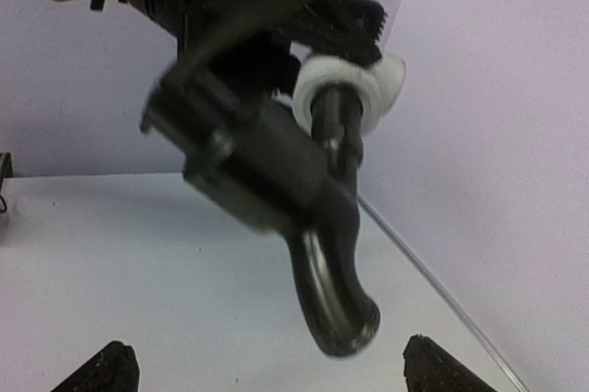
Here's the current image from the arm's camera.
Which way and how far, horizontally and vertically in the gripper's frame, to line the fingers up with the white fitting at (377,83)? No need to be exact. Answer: Move 4 centimetres to the right and 6 centimetres up.
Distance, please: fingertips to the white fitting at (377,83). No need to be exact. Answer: 11 centimetres in a straight line.
